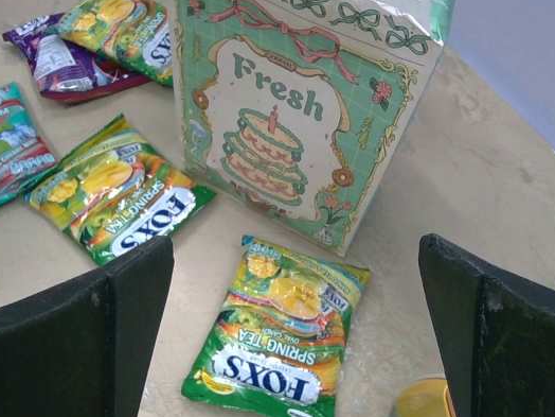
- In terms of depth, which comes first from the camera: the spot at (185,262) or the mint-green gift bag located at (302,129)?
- Of the two, the spot at (185,262) and the mint-green gift bag located at (302,129), the one nearest the camera is the mint-green gift bag located at (302,129).
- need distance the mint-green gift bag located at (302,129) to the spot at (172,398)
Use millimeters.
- The spot at (172,398) lies at a distance from the mint-green gift bag located at (302,129) of about 262mm.
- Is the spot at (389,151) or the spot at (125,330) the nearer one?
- Of the spot at (389,151) and the spot at (125,330), the one in front from the camera's view is the spot at (125,330).
